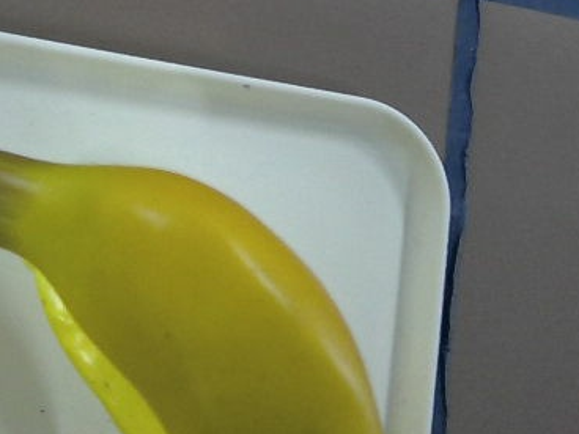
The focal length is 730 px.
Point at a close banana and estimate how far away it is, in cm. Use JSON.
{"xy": [192, 296], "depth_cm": 11.9}
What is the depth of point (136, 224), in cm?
12.3
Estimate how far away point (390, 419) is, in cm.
24.2
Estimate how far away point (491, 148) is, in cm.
26.4
